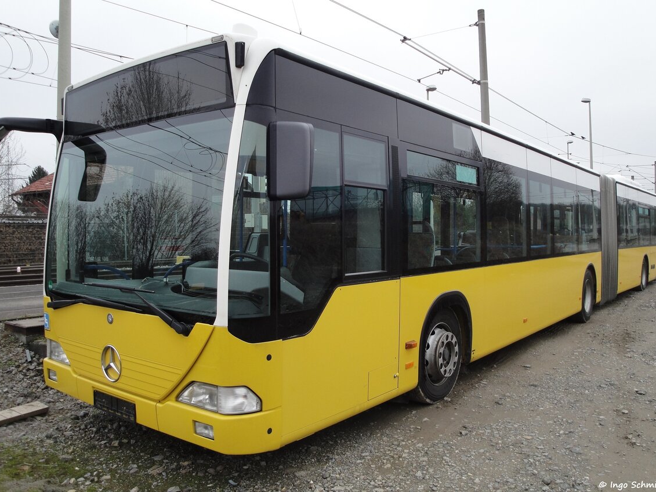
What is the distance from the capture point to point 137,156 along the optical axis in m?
3.59

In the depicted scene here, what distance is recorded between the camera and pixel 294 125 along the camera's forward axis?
298 centimetres

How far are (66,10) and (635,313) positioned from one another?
11978mm

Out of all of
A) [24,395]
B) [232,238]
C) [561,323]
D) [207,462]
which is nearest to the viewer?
[232,238]

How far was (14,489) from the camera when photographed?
3208 mm

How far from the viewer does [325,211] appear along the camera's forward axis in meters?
3.62

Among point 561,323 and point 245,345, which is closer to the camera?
point 245,345

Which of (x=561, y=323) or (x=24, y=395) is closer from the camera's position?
(x=24, y=395)

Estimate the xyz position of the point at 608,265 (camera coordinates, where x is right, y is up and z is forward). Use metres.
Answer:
(6.18, -0.43, 11.32)

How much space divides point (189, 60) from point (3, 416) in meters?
3.49

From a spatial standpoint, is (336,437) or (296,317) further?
(336,437)

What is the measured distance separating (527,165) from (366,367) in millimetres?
4673

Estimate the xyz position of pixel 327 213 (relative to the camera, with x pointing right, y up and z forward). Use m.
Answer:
(0.00, 0.23, 3.63)

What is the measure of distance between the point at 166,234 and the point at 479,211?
374cm

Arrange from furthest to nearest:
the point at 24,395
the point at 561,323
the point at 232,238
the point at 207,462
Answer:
the point at 561,323 → the point at 24,395 → the point at 207,462 → the point at 232,238

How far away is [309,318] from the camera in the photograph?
344 cm

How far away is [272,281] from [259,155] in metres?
0.78

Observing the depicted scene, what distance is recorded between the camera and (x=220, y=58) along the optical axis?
10.6ft

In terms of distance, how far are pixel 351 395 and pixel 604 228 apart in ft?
30.6

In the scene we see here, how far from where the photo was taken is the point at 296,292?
11.0 ft

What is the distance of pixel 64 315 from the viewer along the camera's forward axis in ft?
12.9

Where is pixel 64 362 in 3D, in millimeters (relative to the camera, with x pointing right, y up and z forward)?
(-2113, -931, 4044)

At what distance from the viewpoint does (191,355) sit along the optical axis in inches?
123
